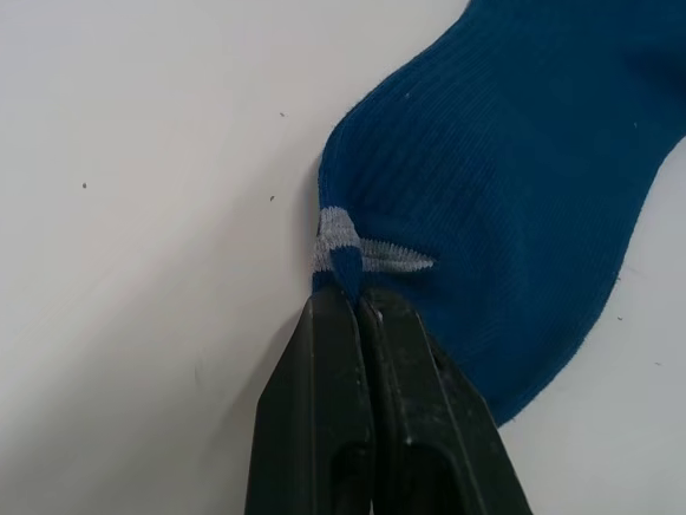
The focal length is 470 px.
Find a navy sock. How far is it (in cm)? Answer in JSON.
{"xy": [485, 181], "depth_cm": 10.9}
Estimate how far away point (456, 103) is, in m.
0.115
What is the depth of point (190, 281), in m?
0.098
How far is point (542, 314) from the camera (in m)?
0.104
